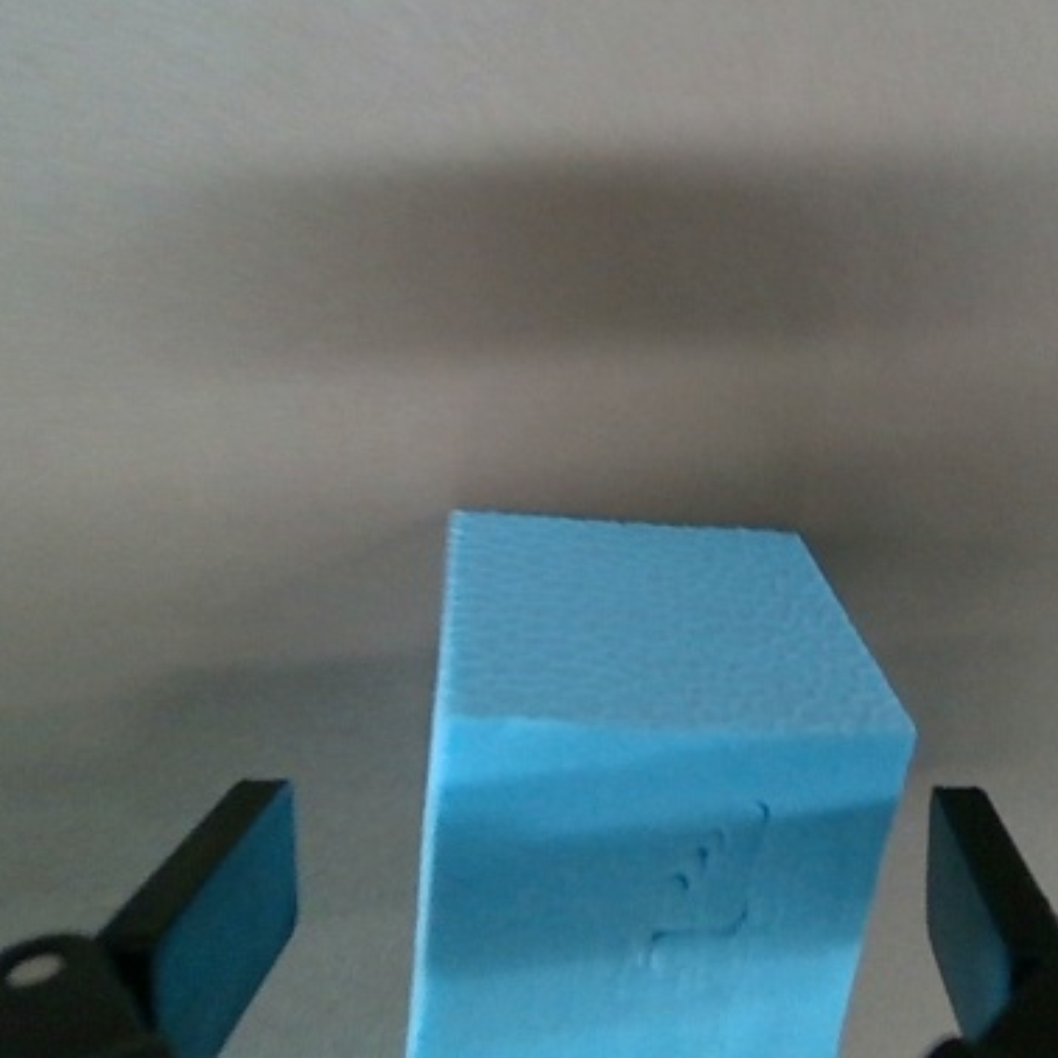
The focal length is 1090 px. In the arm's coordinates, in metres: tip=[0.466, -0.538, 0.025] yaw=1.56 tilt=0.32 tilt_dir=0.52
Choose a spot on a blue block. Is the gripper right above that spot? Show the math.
Blue block: pixel (659, 793)
Where the gripper would land: (615, 808)
Error right in the image ≈ 0.003 m
Error up in the image ≈ 0.026 m
Image right, in the arm's axes = (cos(yaw), sin(yaw)) = (cos(1.56), sin(1.56)) = (0.011, 1.000)
Image up, in the arm's axes = (-sin(yaw), cos(yaw)) = (-1.000, 0.011)
Move = error right × image right + error up × image up = 0.003 × (0.011, 1.000) + 0.026 × (-1.000, 0.011) = (-0.026, 0.003) m
Target = tip + move = (0.466, -0.538) + (-0.026, 0.003) = (0.440, -0.535) m
Distance to move = √((-0.026)² + 0.003²) = 0.026 m
Lined up (within 0.02 m)? 0.026 ≥ 0.02, so no
